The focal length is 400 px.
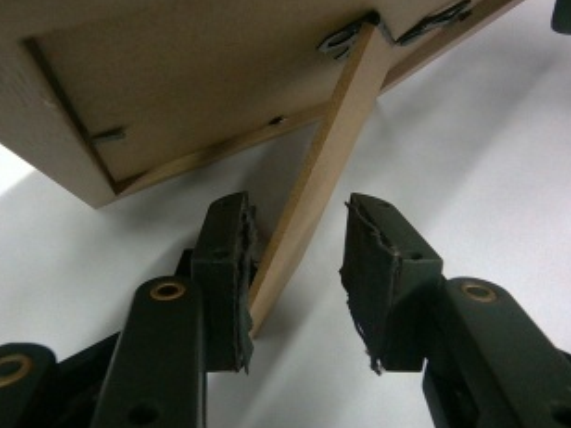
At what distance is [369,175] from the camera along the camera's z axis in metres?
0.155

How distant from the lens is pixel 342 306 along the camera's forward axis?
131 millimetres

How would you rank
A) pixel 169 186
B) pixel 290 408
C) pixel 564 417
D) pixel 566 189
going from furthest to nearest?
pixel 566 189 > pixel 169 186 > pixel 290 408 > pixel 564 417

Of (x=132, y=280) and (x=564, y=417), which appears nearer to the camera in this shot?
(x=564, y=417)

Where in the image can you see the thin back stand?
(314, 191)

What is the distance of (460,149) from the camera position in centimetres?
16.8

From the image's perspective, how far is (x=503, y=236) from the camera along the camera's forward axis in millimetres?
152

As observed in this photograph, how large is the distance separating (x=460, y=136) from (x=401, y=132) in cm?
2.6

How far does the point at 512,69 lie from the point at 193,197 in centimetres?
16.0

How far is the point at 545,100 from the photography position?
0.187 meters

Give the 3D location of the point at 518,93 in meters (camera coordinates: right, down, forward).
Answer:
(0.104, -0.054, 0.187)

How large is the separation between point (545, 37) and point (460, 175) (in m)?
0.105

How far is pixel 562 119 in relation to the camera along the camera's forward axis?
18.4cm

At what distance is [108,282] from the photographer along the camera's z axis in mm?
124

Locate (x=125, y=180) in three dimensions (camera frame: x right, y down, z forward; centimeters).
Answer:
(-5.1, -1.1, 12.3)

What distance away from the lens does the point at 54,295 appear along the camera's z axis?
0.120 metres

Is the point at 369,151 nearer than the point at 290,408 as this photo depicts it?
No

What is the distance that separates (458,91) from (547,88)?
0.045m
